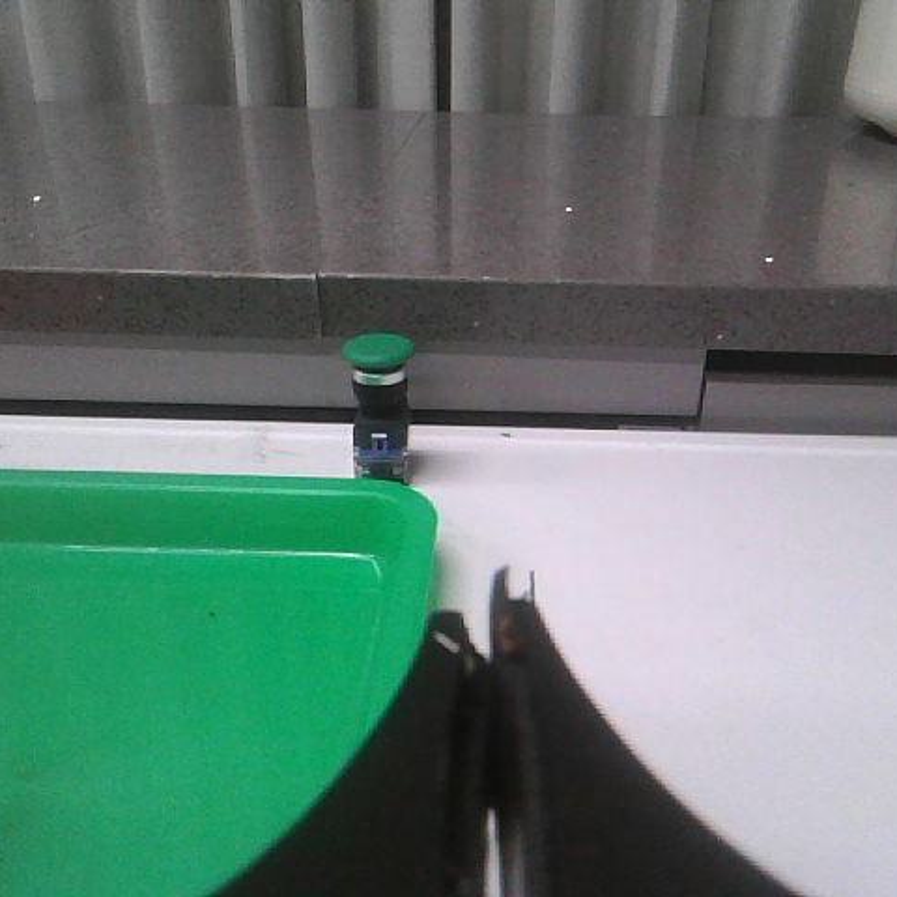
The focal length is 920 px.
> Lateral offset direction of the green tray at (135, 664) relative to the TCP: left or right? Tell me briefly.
Hmm, left.
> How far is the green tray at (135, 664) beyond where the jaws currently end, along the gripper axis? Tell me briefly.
Roughly 8.4 inches ahead of the tips.
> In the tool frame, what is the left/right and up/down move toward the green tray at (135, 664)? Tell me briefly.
Move 5.4 inches to the left and 5.8 inches down.
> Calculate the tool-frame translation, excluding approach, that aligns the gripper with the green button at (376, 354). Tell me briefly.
You'd move 2.1 inches to the left and 2.3 inches down.
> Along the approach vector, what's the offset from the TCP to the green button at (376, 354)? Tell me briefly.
14.0 inches from the fingertips.
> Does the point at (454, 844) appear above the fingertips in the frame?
No.
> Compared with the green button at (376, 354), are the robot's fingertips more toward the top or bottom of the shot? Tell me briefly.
The robot's fingertips are nearer the bottom of the shot than the green button at (376, 354).
